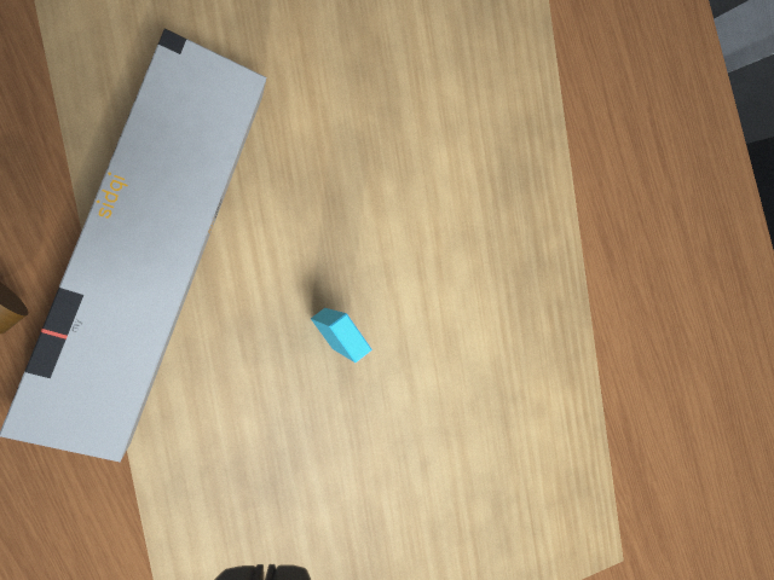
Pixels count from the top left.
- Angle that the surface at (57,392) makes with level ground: 0°
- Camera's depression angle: 71°
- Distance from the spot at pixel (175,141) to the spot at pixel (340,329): 5.1 in
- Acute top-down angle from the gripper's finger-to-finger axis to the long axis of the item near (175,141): 70°
